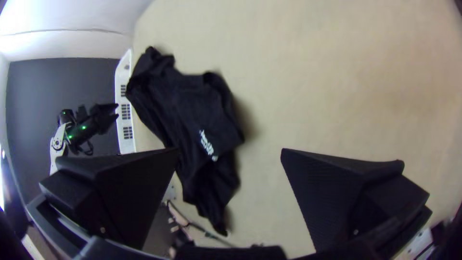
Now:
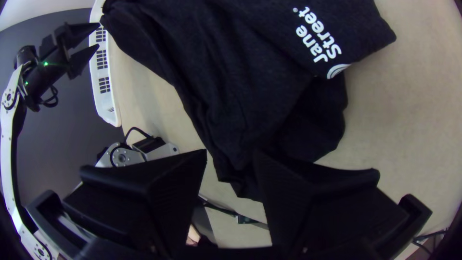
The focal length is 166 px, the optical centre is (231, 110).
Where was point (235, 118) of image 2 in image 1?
[190, 173]
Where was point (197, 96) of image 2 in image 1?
[178, 159]
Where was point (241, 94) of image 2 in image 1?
[189, 163]
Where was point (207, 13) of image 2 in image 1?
[178, 121]
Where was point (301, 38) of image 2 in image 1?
[202, 144]
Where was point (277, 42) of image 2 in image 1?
[198, 144]
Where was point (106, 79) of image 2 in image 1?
[129, 128]
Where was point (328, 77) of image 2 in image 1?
[214, 160]
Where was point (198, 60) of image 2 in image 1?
[176, 143]
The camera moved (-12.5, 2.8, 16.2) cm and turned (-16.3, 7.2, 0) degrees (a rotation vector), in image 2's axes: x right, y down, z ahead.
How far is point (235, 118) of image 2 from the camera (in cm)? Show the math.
Match in image 1: (190, 173)
Lens distortion: too large to triangulate
Depth: about 15.4 cm
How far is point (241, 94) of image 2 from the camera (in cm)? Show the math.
Match in image 1: (189, 163)
Lens distortion: small
With the camera's turn undone = (189, 163) rotated by (16.3, -7.2, 0) degrees = (168, 115)
Parallax in x = 168 - 241 = -73 px
Pixels from centre = 168 - 231 = -63 px
Depth = (focal length * move right - pixels from centre * move ahead) / parallax = (166 * (-12.5) - (-63) * 16.2) / (-73) = (-2075 - (-1020.6)) / (-73) = -1054.4 / (-73) = 14.4 cm
